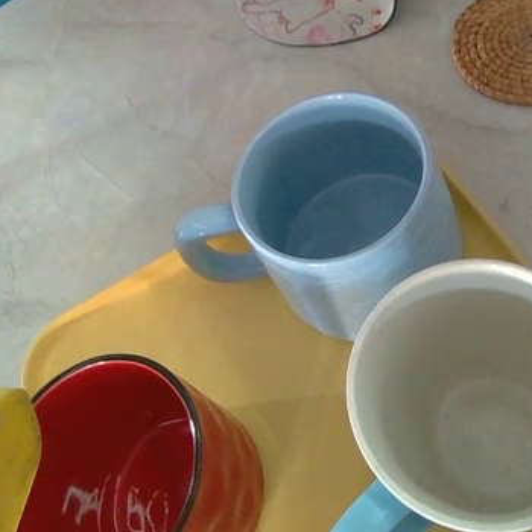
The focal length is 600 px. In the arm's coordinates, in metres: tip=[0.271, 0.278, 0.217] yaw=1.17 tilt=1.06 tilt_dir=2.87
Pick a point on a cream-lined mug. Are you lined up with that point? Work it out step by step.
Cream-lined mug: at (481, 397)
Going straight down, the gripper lands at: (409, 497)
Offset right in the picture: about 0.025 m
Offset up in the picture: about 0.051 m
Picture right, in the arm's axes = (cos(yaw), sin(yaw)) = (cos(1.17), sin(1.17)) = (0.390, 0.921)
Picture up, in the arm's axes = (-sin(yaw), cos(yaw)) = (-0.921, 0.390)
Move = offset right * picture right + offset up * picture up = 0.025 * (0.390, 0.921) + 0.051 * (-0.921, 0.390) = (-0.037, 0.043) m
Target = tip + move = (0.271, 0.278) + (-0.037, 0.043) = (0.234, 0.321) m
Length of the move = sqrt((-0.037)^2 + 0.043^2) = 0.057 m
Lined up (within 0.02 m)? 0.057 >= 0.02, so no
